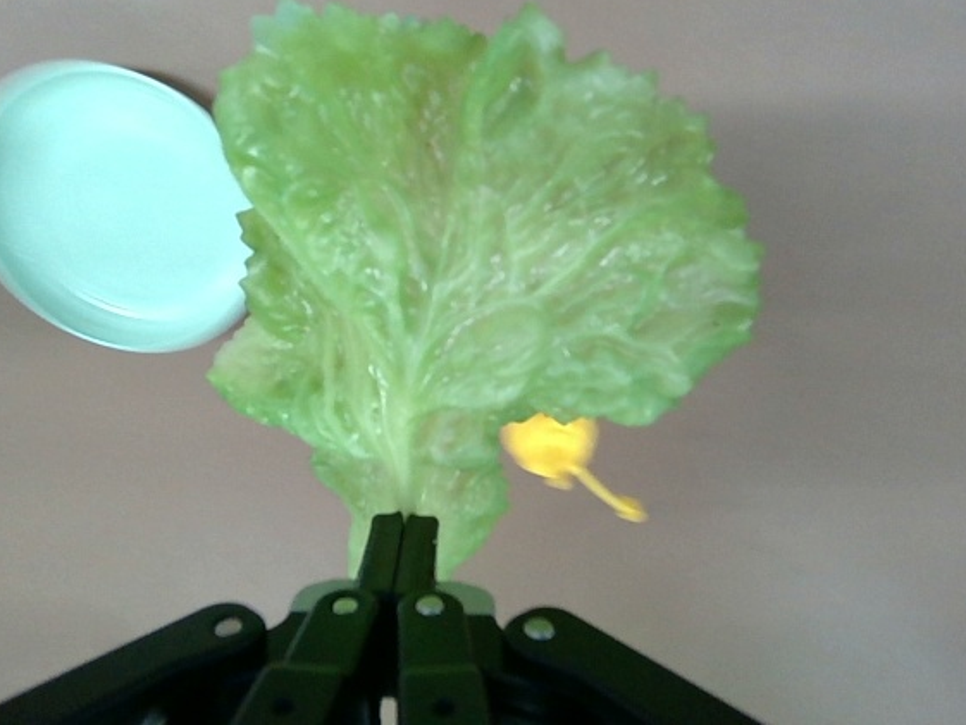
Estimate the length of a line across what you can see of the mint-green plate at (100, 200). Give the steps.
Physical size ≈ 19.8 cm
Edge pixels: (101, 64), (101, 343)
Size in the image = 343 - 64 = 279 px
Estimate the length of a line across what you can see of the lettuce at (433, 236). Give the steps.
Physical size ≈ 12.0 cm
Edge pixels: (226, 399), (642, 74)
Size in the image = sqrt((642 - 226)^2 + (399 - 74)^2) = 528 px
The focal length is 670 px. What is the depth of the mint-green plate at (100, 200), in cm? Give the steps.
Depth = focal length * physical size / size in the image = 670 * 19.8 / 279 = 47.5 cm
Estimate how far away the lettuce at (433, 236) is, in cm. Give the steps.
Depth = focal length * physical size / size in the image = 670 * 12.0 / 528 = 15.2 cm
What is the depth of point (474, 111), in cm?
14.7
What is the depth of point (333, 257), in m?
0.15
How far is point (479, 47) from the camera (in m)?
0.15
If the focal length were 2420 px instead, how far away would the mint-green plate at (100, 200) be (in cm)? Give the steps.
Depth = focal length * physical size / size in the image = 2420 * 19.8 / 279 = 171.7 cm
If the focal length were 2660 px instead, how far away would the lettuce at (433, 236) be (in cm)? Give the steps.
Depth = focal length * physical size / size in the image = 2660 * 12.0 / 528 = 60.5 cm
